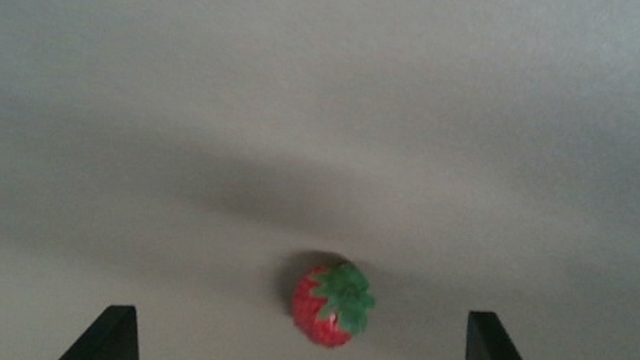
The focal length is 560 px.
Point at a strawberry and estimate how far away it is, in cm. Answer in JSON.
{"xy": [331, 298], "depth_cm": 22.0}
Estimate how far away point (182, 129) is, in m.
0.219
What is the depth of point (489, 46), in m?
0.206
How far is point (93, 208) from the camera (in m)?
0.229
